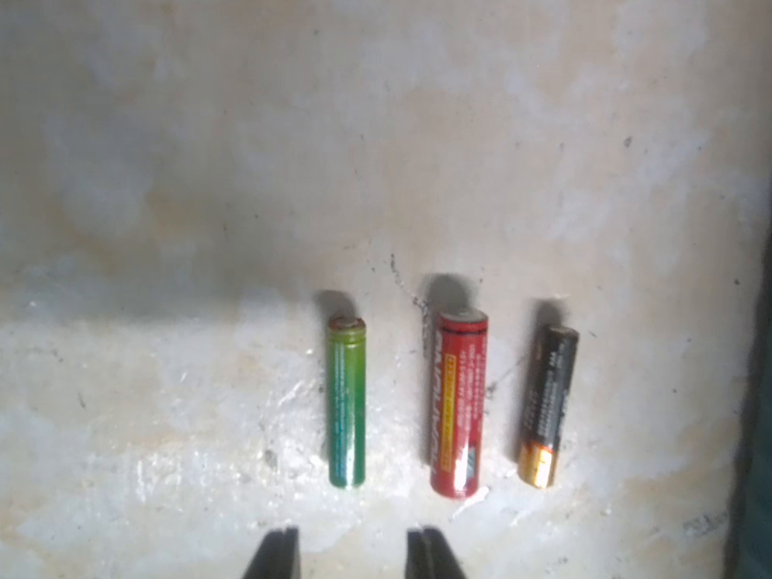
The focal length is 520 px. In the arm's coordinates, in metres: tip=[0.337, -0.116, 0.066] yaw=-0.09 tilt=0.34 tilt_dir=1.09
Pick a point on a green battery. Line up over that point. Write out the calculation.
Green battery: at (346, 330)
Spot straight below the gripper: (344, 436)
Error right in the picture ~ 0.001 m
Error up in the picture ~ 0.027 m
Picture right, in the arm's axes = (cos(yaw), sin(yaw)) = (cos(-0.09), sin(-0.09)) = (0.996, -0.090)
Picture up, in the arm's axes = (-sin(yaw), cos(yaw)) = (0.090, 0.996)
Move = error right * picture right + error up * picture up = 0.001 * (0.996, -0.090) + 0.027 * (0.090, 0.996) = (0.003, 0.027) m
Target = tip + move = (0.337, -0.116) + (0.003, 0.027) = (0.340, -0.089) m
Length of the move = sqrt(0.003**2 + 0.027**2) = 0.027 m
Lined up already (within 0.02 m)? 0.027 >= 0.02, so no
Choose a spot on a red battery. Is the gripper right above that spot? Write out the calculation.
Red battery: at (459, 362)
Spot straight below the gripper: (344, 436)
Error right in the picture ~ 0.029 m
Error up in the picture ~ 0.020 m
Picture right, in the arm's axes = (cos(yaw), sin(yaw)) = (cos(-0.09), sin(-0.09)) = (0.996, -0.090)
Picture up, in the arm's axes = (-sin(yaw), cos(yaw)) = (0.090, 0.996)
Move = error right * picture right + error up * picture up = 0.029 * (0.996, -0.090) + 0.020 * (0.090, 0.996) = (0.031, 0.017) m
Target = tip + move = (0.337, -0.116) + (0.031, 0.017) = (0.368, -0.099) m
Length of the move = sqrt(0.031**2 + 0.017**2) = 0.035 m
Lined up (within 0.02 m)? 0.035 >= 0.02, so no
